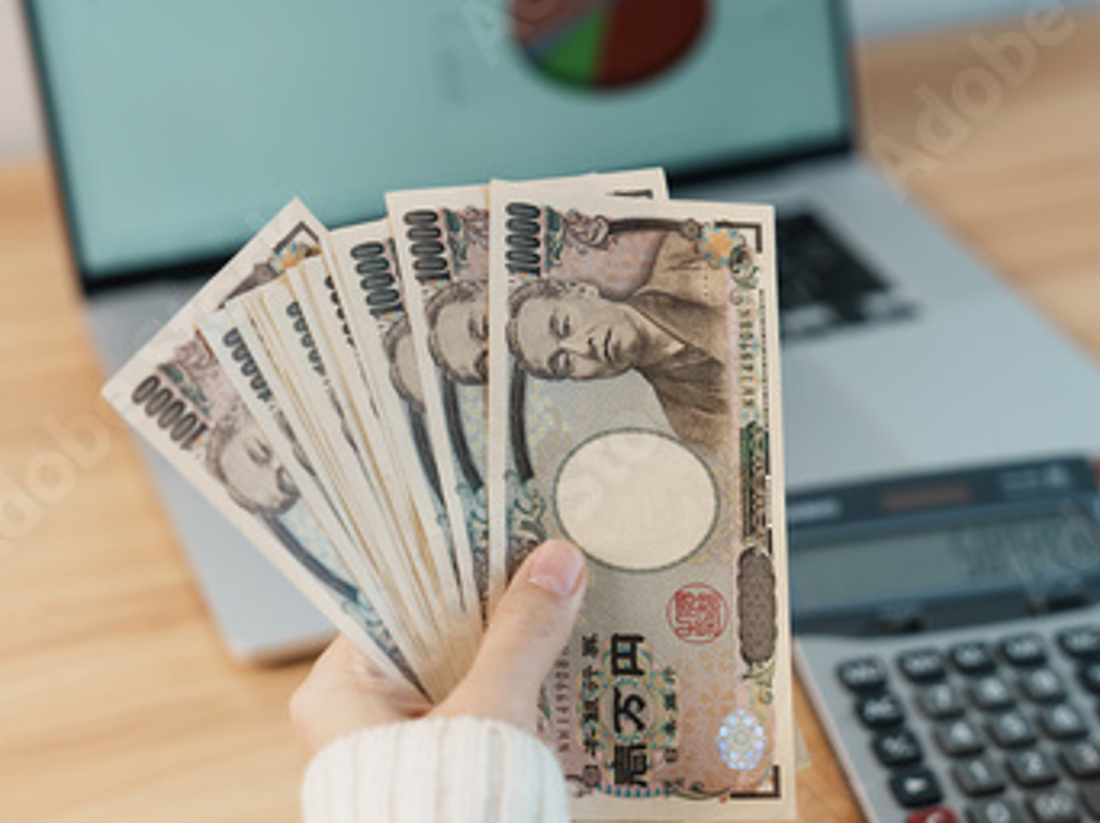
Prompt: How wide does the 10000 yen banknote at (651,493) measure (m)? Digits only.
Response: 0.083

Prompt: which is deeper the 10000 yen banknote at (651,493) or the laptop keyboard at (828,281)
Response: laptop keyboard

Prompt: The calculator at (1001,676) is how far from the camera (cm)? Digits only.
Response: 86.2

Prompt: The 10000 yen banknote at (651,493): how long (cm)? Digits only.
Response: 17.9

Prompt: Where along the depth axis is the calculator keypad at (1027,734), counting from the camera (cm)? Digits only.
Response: 84.1

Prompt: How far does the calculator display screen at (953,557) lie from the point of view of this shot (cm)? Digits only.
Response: 90.7

